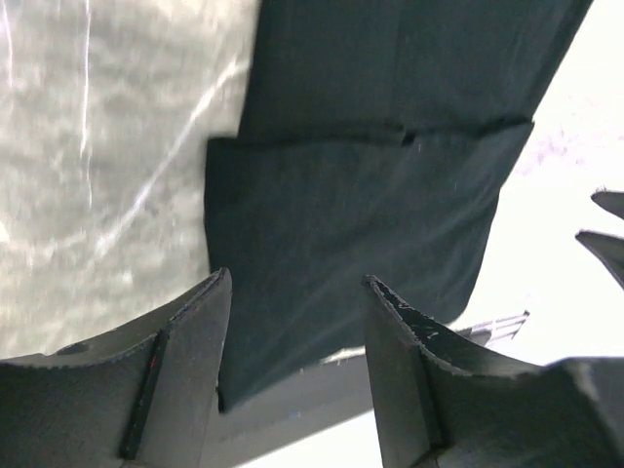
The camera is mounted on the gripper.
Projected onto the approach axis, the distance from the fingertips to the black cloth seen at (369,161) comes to 10.9 centimeters.
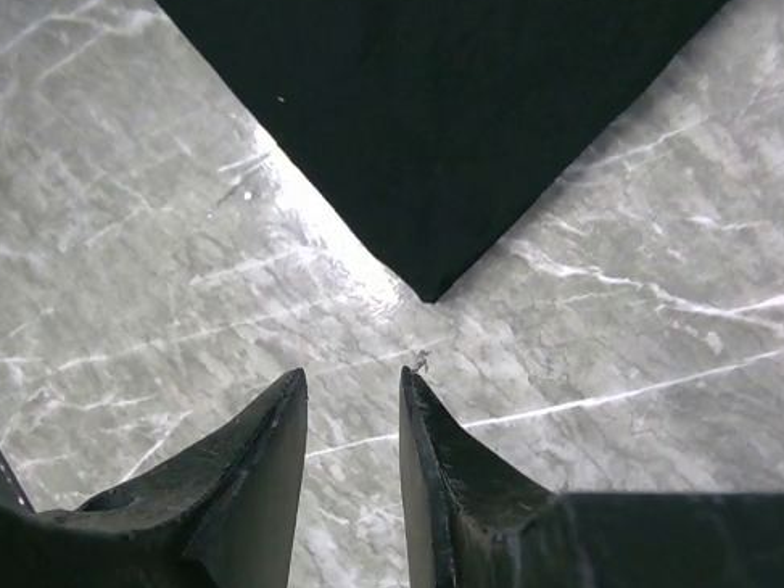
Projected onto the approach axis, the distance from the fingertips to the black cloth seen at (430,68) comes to 18.7 centimeters.
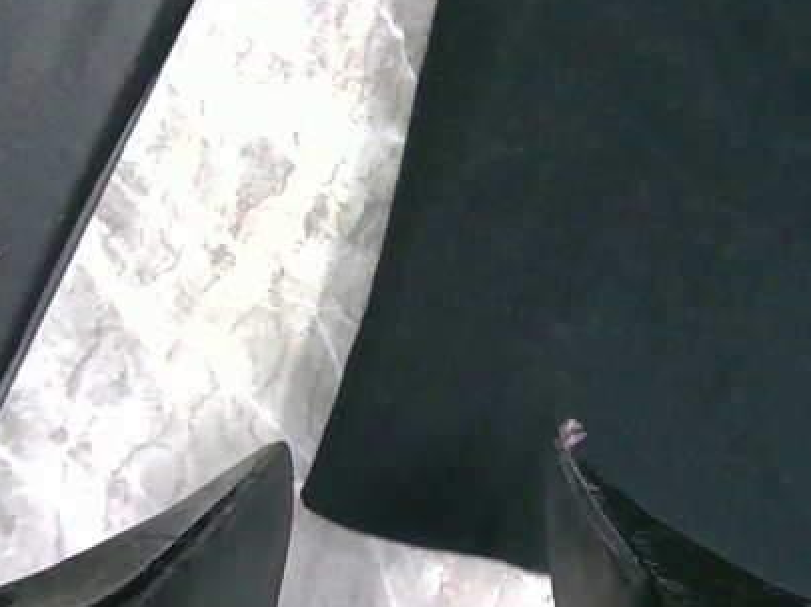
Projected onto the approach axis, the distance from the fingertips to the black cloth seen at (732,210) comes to 7.0 centimeters.
